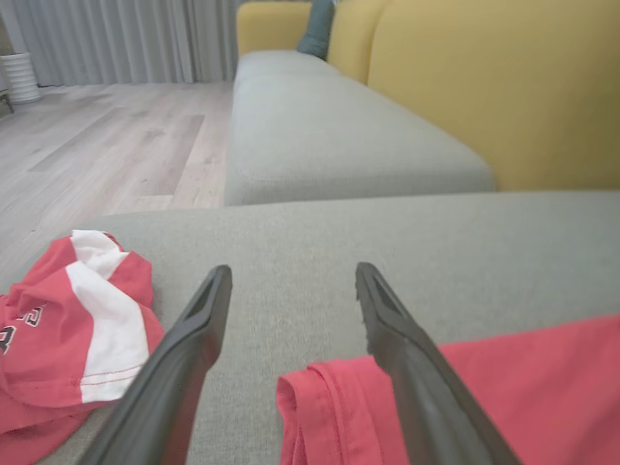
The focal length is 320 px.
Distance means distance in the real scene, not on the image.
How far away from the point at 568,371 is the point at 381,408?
136 millimetres

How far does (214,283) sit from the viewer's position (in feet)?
0.301

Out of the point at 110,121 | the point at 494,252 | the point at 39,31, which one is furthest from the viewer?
the point at 39,31

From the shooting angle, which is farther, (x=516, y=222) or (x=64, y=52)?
(x=64, y=52)

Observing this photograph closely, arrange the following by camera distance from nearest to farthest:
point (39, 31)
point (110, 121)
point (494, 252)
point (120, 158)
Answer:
point (494, 252), point (120, 158), point (110, 121), point (39, 31)

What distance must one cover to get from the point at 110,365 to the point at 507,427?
24.9 centimetres

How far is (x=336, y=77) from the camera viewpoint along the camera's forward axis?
145.9 cm

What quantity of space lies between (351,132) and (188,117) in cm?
179.7

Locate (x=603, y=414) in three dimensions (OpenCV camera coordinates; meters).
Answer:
(0.167, 0.103, 0.174)

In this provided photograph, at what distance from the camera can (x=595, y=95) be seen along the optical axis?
1.811 ft

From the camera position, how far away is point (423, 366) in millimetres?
68

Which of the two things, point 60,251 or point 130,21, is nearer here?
point 60,251

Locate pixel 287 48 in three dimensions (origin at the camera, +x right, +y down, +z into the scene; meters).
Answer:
(-0.177, -1.448, 2.517)

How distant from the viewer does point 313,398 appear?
16.7 centimetres

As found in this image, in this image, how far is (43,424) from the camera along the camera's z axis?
0.172 m

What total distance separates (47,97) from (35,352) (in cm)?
356.1

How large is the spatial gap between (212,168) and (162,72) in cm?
251.9

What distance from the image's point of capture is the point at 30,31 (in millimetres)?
2835

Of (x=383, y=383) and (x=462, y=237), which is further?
(x=462, y=237)

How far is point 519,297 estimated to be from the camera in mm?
284

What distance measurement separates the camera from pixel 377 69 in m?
1.405

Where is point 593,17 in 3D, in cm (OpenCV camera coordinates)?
(47.3, -35.9, 53.2)

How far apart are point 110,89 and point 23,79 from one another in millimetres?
713
